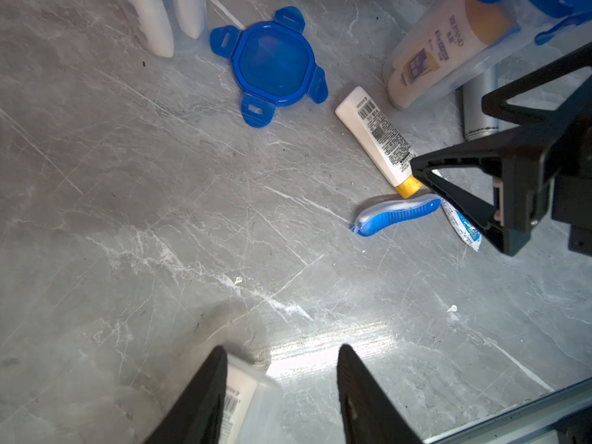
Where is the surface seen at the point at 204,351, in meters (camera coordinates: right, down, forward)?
(-0.086, 0.113, 0.230)

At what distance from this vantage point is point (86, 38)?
0.218 meters

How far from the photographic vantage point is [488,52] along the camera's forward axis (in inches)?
7.54

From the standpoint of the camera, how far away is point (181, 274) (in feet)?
0.749

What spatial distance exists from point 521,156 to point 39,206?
333mm

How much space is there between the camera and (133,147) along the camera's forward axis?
0.223 metres

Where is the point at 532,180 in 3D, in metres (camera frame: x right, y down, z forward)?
(0.106, -0.018, 0.117)

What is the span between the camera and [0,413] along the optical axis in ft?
0.623

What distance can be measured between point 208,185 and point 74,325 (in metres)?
0.161

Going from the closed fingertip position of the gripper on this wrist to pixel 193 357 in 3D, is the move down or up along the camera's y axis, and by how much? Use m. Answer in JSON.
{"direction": "down", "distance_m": 0.069}

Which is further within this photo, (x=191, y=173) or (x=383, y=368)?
(x=383, y=368)

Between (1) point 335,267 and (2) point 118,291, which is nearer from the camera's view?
(2) point 118,291

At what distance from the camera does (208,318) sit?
232 mm

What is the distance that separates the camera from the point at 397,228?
0.287m

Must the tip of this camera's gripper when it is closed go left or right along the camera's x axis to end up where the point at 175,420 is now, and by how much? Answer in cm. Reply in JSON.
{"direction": "left", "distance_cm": 2.5}

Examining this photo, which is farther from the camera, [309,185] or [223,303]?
[309,185]

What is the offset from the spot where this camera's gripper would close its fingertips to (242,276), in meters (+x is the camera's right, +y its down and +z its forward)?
(-0.048, 0.001, 0.146)

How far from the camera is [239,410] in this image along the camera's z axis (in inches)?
8.95

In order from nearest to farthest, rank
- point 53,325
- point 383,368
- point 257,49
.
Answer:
point 53,325
point 257,49
point 383,368

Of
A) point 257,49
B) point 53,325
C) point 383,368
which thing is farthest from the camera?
point 383,368

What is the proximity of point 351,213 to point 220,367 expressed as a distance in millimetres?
218

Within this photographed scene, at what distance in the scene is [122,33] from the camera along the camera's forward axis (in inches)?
8.88

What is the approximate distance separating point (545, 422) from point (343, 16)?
0.517 metres

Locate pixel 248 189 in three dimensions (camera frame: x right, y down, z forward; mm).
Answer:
(-49, -31, 248)

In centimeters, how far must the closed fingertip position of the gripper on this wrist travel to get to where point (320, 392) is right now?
19.8

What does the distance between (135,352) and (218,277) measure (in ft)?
0.303

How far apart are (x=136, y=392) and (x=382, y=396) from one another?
238 millimetres
